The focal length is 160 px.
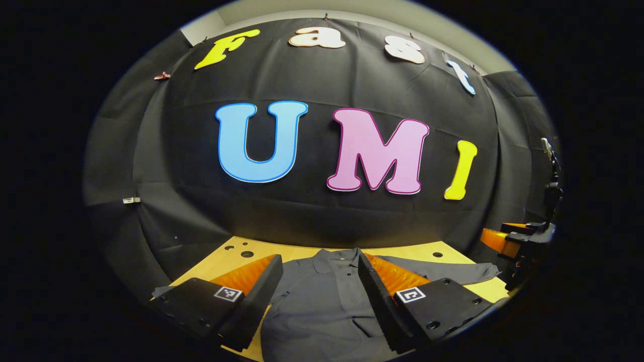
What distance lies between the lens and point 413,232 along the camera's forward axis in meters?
0.623

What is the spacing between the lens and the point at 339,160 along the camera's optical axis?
511mm

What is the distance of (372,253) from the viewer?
0.622m

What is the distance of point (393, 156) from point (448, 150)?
10.97 inches

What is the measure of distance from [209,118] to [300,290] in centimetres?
75.7

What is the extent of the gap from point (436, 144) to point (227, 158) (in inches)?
31.03

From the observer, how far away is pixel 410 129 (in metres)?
0.478

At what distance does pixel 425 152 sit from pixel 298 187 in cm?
49.1

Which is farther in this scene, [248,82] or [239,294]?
[248,82]

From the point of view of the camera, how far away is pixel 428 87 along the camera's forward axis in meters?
0.422

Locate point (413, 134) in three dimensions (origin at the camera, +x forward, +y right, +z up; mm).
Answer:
(481, 329, 203)

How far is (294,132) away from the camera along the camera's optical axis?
1.605 feet

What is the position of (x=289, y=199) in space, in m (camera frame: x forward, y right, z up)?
(0.566, -0.116, -0.060)

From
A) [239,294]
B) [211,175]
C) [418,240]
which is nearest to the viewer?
[239,294]

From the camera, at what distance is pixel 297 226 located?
0.619 m

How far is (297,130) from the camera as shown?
0.489 metres

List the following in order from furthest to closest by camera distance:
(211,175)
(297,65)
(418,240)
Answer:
1. (418,240)
2. (211,175)
3. (297,65)

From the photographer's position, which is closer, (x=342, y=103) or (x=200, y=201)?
(x=342, y=103)

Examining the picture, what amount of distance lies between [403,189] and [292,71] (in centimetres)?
64.5

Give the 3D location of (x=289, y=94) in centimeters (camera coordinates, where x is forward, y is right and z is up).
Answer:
(46.7, -10.9, 35.3)

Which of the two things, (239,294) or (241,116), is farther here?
(241,116)

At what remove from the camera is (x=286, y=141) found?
494mm

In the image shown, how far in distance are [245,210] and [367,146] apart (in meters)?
0.534
